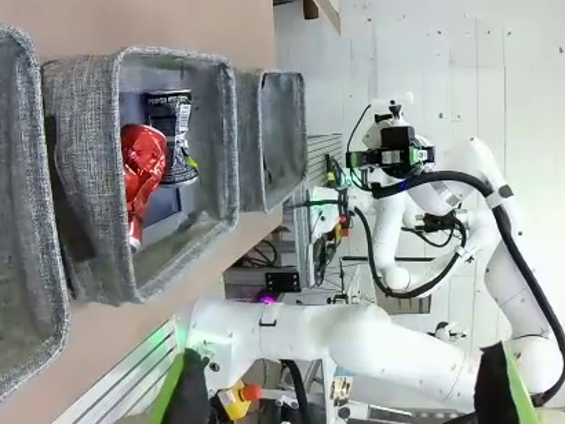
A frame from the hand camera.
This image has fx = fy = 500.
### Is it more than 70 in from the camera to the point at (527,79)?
yes

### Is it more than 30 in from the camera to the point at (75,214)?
no

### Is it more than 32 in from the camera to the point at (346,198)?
yes

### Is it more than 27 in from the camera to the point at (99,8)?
no

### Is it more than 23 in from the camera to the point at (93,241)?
no

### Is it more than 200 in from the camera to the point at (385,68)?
no

